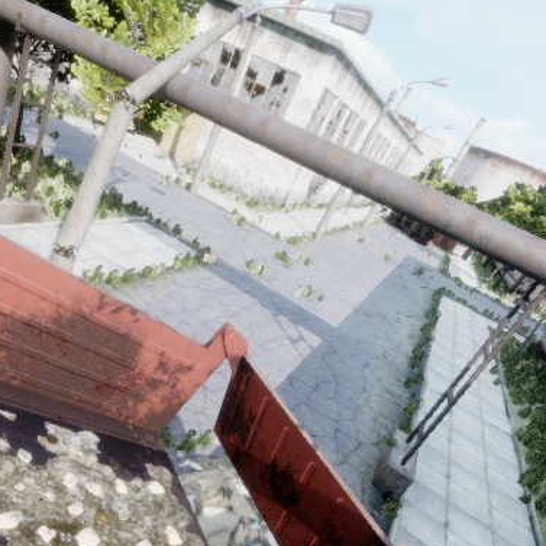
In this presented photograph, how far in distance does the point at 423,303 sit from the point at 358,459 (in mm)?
19023

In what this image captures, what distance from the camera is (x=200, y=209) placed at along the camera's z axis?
24.8 m

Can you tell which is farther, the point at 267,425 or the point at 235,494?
the point at 235,494

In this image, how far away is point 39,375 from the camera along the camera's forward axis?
4423 millimetres

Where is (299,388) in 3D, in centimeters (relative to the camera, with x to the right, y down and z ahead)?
(64, 300, 1178)

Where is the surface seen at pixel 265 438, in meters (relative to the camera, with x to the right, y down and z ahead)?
(-0.08, 1.94, 5.25)

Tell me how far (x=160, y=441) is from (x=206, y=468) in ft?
7.35

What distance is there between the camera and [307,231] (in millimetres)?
32627

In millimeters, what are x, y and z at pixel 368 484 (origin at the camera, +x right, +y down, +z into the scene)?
(1951, 4371, 9384)

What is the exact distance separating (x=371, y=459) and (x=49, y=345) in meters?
8.20

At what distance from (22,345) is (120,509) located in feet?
6.07

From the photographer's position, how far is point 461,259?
58534 mm

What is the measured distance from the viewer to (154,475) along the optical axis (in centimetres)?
477

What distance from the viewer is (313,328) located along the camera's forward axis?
53.4 ft

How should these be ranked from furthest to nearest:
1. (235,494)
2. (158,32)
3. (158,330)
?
(158,32) → (235,494) → (158,330)

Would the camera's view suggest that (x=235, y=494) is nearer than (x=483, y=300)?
Yes

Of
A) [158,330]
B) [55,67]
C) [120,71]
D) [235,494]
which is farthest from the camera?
[55,67]

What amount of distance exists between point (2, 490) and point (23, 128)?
25280 mm

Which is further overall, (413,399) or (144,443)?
(413,399)

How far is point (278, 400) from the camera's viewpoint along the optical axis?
5113 millimetres

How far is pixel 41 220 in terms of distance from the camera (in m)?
14.0

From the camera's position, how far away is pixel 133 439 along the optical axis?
5152 millimetres

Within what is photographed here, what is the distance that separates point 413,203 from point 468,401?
34.5 ft
